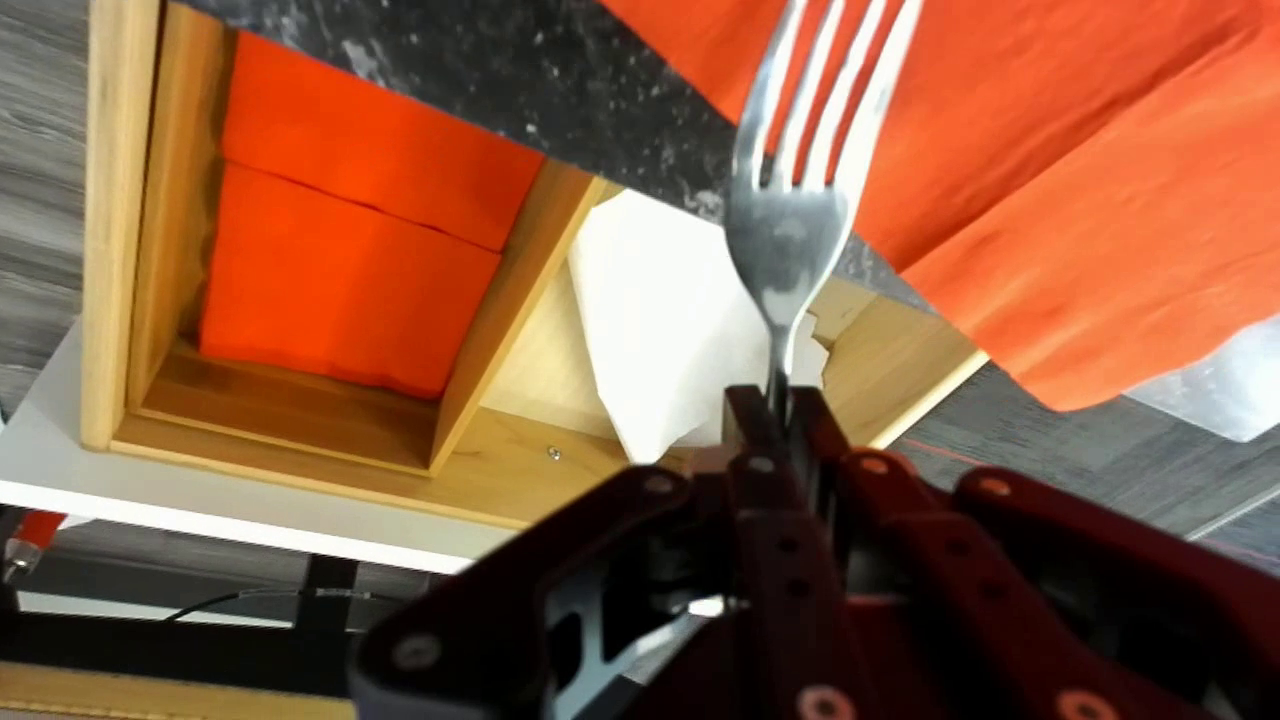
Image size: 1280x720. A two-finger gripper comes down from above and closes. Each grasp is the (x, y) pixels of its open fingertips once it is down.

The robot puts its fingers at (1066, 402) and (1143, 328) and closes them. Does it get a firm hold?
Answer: Yes

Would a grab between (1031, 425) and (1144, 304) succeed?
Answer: Yes

